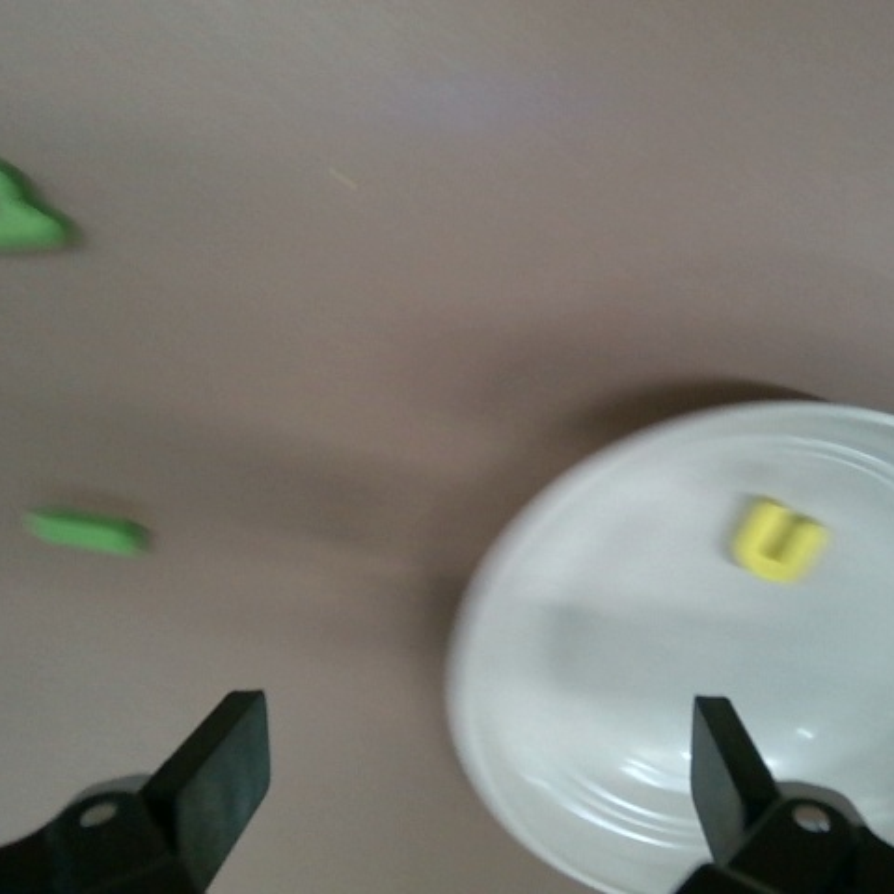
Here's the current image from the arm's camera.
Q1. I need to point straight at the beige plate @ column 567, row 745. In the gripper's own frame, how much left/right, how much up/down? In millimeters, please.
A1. right by 24 mm, down by 59 mm

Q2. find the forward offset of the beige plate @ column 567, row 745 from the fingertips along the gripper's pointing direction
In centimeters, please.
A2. 9.0 cm

